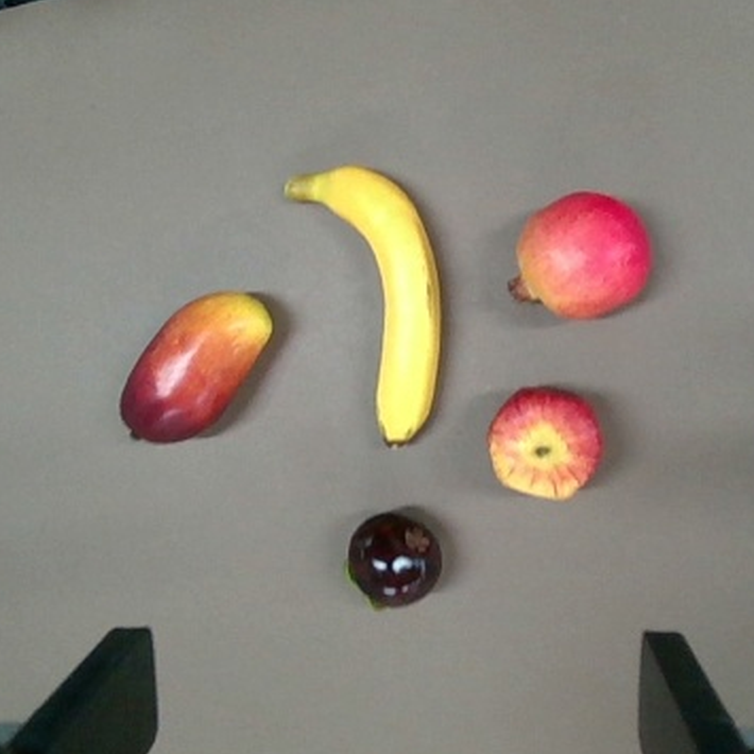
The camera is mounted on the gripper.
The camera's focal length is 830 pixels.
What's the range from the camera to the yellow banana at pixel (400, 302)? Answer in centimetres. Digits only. 51.9
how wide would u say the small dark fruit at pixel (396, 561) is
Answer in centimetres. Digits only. 5.8
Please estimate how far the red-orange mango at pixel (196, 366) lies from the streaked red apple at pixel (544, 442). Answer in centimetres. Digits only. 22.7
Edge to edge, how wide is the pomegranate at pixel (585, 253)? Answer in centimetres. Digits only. 8.0
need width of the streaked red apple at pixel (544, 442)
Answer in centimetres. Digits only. 6.7
